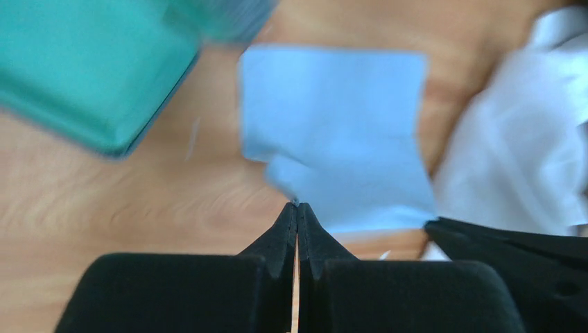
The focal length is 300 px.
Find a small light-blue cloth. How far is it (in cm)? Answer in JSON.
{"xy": [329, 98], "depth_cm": 18.7}
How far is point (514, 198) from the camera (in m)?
0.22
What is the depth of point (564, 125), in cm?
20.0
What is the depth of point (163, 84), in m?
0.14
